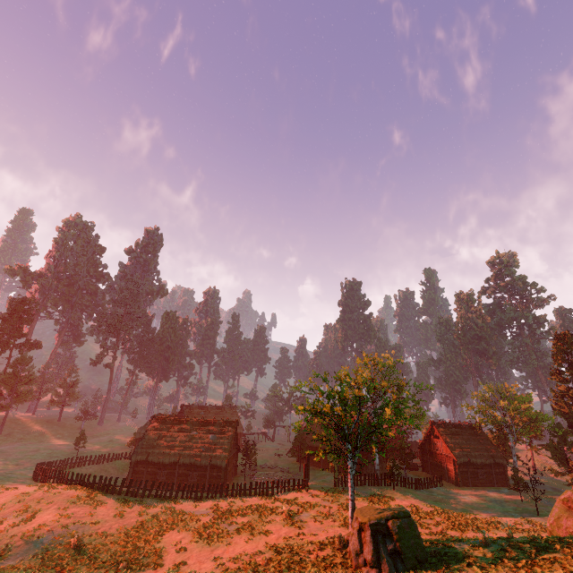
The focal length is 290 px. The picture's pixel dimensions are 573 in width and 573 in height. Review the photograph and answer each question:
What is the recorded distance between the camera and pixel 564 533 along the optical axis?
57.6 ft

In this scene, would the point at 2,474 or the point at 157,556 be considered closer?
the point at 157,556

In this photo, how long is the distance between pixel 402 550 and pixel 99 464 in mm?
44087

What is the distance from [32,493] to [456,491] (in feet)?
152

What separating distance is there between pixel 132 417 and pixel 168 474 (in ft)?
151

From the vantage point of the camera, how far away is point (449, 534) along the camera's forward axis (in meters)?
21.3

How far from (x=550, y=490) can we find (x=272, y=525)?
44112 millimetres

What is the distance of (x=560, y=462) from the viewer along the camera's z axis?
40719 millimetres

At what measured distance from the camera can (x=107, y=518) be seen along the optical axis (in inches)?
853

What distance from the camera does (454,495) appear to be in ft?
118

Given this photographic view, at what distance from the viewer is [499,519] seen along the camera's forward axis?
25469 millimetres

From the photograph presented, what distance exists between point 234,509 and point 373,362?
25348 millimetres

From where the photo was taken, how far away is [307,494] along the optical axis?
3017cm

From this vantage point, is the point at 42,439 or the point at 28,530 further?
the point at 42,439

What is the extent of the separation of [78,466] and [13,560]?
2646 centimetres

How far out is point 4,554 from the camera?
16938mm

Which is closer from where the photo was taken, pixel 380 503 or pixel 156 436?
pixel 380 503

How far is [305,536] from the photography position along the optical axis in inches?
773

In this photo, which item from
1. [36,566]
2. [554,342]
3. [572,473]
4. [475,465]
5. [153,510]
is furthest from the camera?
[554,342]

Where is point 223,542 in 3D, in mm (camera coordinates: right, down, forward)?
(-4320, 17495, 19609)

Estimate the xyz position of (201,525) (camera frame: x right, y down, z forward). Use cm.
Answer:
(-651, 1835, 2203)

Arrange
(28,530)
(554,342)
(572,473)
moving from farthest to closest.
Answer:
(554,342)
(572,473)
(28,530)

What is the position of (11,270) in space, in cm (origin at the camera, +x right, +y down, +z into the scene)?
(-6865, -391, 7144)
